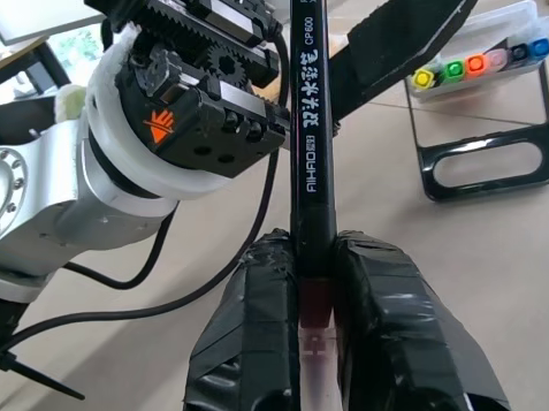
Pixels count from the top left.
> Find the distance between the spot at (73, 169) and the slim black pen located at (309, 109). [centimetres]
12.5 cm.
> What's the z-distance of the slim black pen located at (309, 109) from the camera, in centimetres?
9.8 cm.
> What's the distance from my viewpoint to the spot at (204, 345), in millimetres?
64 mm.
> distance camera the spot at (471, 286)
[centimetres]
22.5 cm.
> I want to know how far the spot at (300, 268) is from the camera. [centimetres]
9.1 cm.
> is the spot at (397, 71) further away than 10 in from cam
No.
